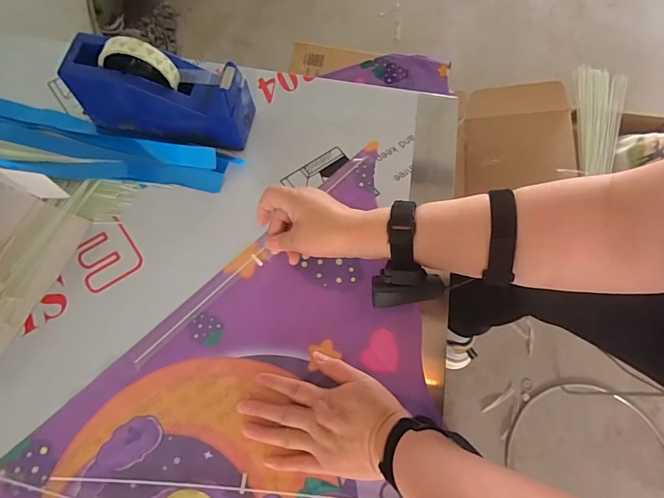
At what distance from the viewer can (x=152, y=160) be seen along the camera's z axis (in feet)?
1.685

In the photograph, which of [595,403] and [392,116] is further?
[595,403]

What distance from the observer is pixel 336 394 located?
15.89 inches

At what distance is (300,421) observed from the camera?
403 millimetres

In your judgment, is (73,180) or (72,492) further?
(73,180)

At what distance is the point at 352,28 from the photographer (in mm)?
1172

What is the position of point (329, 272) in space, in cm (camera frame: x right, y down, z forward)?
(-0.3, 2.8, 47.7)

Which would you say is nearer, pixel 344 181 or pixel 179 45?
pixel 344 181

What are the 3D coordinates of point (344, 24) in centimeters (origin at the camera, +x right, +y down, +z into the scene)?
(3.7, -65.5, 117.1)

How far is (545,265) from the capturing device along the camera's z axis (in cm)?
34.3

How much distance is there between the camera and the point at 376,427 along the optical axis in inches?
15.10

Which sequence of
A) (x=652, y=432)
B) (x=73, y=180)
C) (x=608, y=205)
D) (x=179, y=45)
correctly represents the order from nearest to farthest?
(x=608, y=205)
(x=73, y=180)
(x=652, y=432)
(x=179, y=45)

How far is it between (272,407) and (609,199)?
35.4 centimetres

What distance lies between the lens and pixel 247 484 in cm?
40.0

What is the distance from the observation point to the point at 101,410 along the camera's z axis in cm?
42.1

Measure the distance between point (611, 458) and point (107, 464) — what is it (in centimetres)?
92.8

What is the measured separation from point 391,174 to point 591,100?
822mm

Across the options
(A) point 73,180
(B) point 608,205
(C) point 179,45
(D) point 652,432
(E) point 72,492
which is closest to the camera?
(B) point 608,205

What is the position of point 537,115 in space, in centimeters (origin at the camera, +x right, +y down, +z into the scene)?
(52.7, -34.1, 103.0)

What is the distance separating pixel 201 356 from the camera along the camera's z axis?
0.441m

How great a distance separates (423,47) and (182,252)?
1034mm

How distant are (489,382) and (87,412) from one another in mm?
751

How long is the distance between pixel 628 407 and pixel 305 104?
902 millimetres
